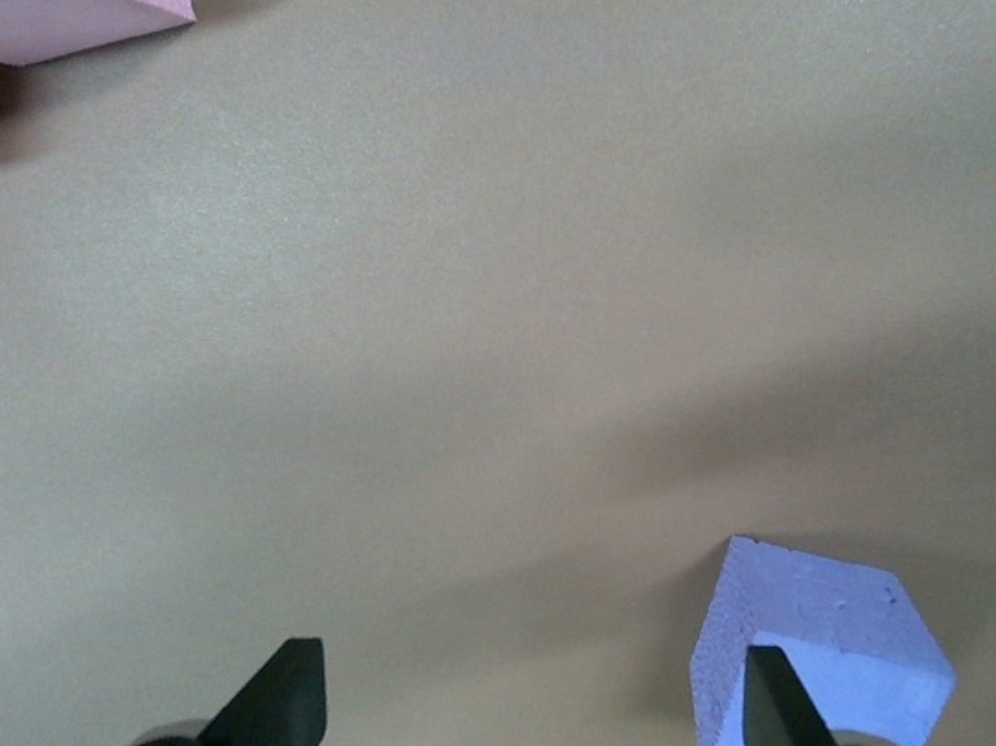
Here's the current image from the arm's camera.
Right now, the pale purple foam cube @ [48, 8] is 0.211 m from the gripper tips.
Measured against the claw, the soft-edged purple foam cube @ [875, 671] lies right.
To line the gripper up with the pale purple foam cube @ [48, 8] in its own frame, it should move 0.128 m to the left and 0.165 m up.
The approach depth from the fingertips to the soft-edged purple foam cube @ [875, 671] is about 0.043 m.
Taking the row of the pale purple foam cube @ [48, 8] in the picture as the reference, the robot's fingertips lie below it.
